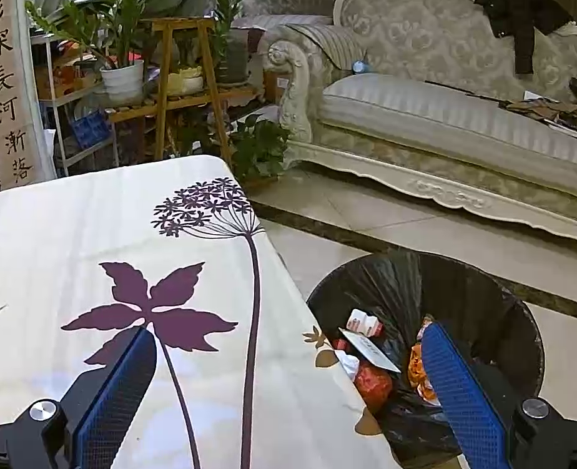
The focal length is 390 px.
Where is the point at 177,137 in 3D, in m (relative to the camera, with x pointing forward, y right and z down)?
(1.380, -0.423, -0.369)

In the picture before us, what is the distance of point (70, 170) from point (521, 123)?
5.994 feet

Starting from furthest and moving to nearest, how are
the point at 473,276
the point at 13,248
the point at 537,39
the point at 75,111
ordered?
1. the point at 537,39
2. the point at 75,111
3. the point at 473,276
4. the point at 13,248

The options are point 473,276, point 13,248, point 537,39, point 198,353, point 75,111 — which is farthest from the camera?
point 537,39

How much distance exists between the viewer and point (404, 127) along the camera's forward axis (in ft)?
4.756

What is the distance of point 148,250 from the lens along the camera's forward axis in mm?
346

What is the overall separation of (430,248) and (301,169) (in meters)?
0.776

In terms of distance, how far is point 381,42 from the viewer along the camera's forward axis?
1.894 m

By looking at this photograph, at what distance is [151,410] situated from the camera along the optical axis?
8.41 inches

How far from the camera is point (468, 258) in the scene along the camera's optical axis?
4.517 ft

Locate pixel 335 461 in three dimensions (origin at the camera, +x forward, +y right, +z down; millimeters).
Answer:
(192, 27, 131)

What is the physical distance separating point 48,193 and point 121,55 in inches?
36.94

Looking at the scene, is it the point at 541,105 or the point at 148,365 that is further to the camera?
the point at 541,105

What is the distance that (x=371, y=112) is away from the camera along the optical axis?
1.483 metres

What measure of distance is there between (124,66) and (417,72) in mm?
1486

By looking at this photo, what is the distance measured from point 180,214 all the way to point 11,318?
20.7 cm

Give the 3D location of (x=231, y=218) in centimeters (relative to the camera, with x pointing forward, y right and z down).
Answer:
(39.1, -5.8, -1.7)

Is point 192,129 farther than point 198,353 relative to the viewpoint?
Yes

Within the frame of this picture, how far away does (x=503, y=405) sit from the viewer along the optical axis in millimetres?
71

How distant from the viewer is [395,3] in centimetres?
180.5

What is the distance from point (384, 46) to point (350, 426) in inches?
82.74

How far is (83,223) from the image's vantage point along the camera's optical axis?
0.377m

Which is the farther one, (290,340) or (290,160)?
(290,160)
